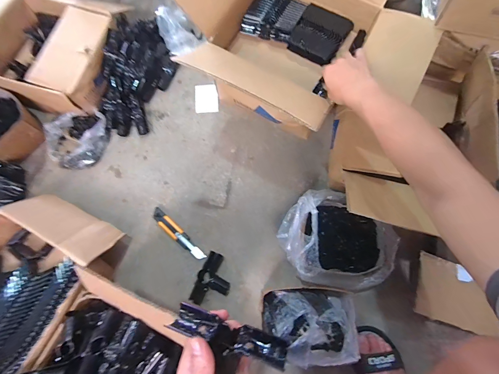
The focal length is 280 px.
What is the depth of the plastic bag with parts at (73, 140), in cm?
83.2
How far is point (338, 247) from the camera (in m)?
0.626
